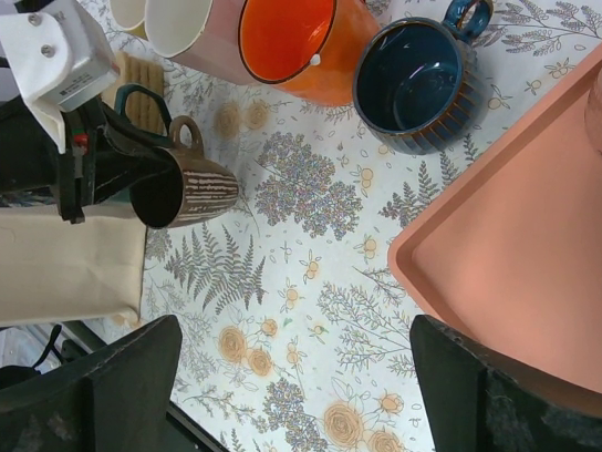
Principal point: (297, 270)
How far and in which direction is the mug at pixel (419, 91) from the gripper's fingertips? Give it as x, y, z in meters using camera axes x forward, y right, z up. [0.184, 0.096, 0.158]
